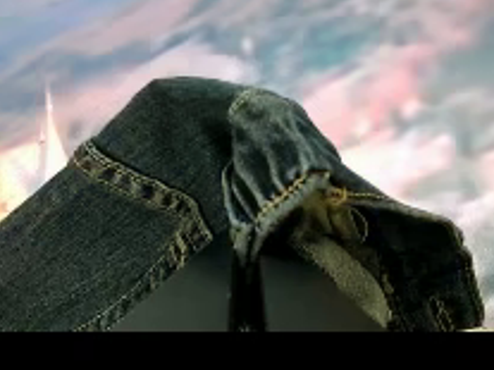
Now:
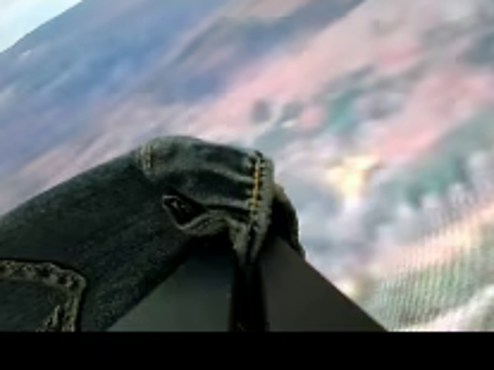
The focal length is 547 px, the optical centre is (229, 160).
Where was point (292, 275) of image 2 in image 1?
on the gripper
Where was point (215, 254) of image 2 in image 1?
on the gripper
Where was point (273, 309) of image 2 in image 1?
on the gripper
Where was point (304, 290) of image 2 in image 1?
on the gripper
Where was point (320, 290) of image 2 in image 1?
on the gripper
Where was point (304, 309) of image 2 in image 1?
on the gripper
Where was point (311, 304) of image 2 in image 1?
on the gripper
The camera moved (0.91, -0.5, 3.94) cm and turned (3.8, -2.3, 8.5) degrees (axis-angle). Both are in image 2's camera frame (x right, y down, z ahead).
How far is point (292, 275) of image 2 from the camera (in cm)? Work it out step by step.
Match in image 1: it moves with the camera, so can't triangulate
Depth ~ 12.5 cm
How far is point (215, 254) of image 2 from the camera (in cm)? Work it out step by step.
Match in image 1: it moves with the camera, so can't triangulate
Depth ~ 13.6 cm
